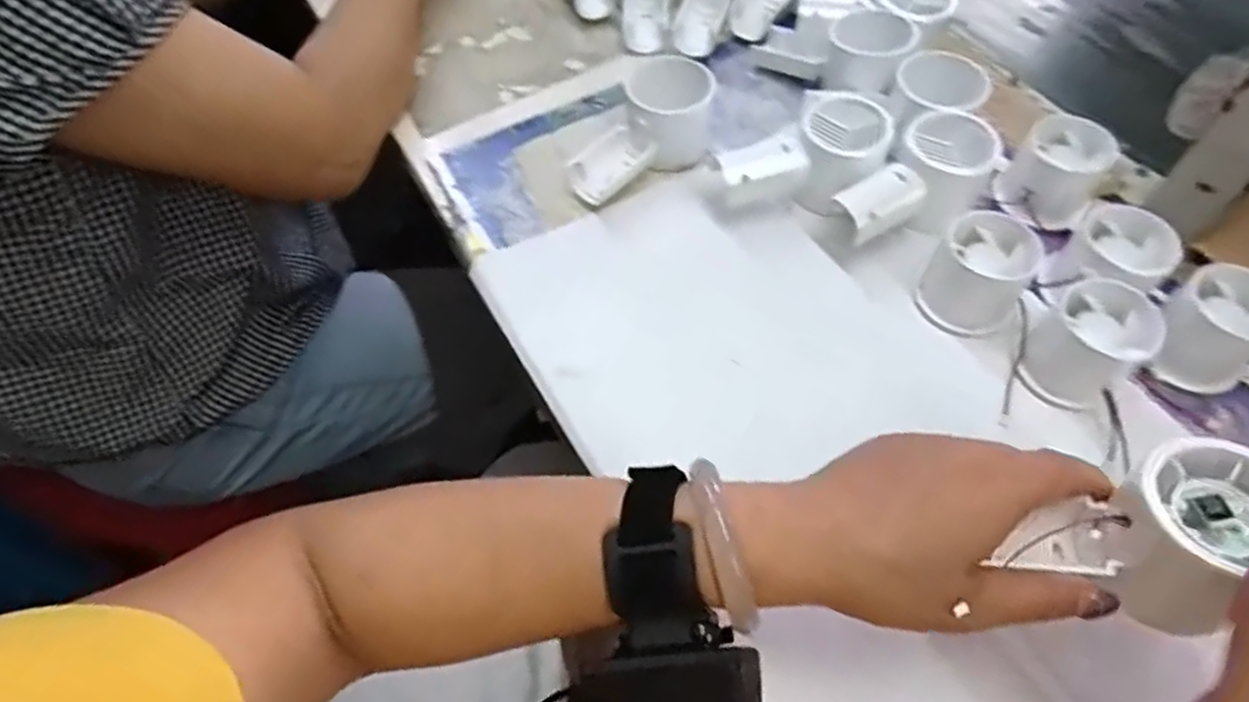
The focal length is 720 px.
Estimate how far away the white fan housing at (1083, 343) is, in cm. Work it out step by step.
Opposite edges: (1036, 395), (1141, 292)
Physical span ~ 7.9 cm
Span in the image = sqrt((1141 - 1036)**2 + (395 - 292)**2) = 147 px
Distance from the camera = focal length * physical span / span in the image = 720 * 7.9 / 147 = 38.7 cm
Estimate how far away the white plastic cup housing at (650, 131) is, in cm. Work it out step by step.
Opposite edges: (699, 62), (594, 208)
Physical span ~ 12.2 cm
Span in the image = sqrt((699 - 594)**2 + (208 - 62)**2) = 180 px
Distance from the camera = focal length * physical span / span in the image = 720 * 12.2 / 180 = 48.8 cm
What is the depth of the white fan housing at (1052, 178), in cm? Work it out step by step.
Opposite edges: (1095, 123), (1031, 221)
Physical span ~ 7.6 cm
Span in the image = sqrt((1095 - 1031)**2 + (221 - 123)**2) = 117 px
Distance from the camera = focal length * physical span / span in the image = 720 * 7.6 / 117 = 46.8 cm
